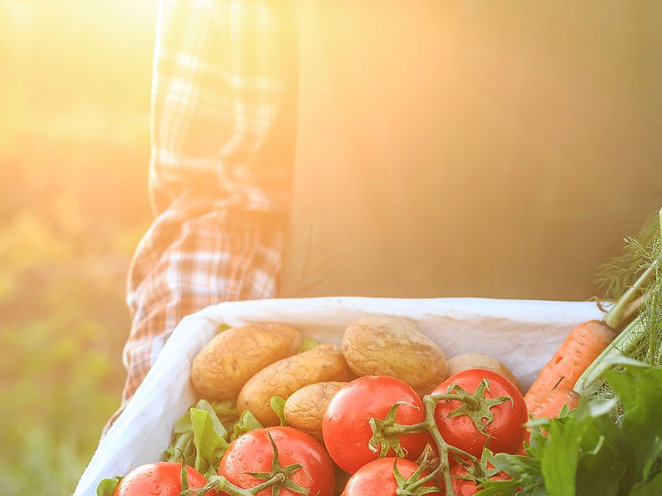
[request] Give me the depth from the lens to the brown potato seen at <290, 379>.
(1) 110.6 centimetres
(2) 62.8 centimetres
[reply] 1
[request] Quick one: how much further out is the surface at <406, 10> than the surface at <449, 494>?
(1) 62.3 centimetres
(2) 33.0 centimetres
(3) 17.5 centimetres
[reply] 3
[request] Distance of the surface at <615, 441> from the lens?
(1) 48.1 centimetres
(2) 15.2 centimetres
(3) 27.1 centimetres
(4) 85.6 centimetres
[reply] 4
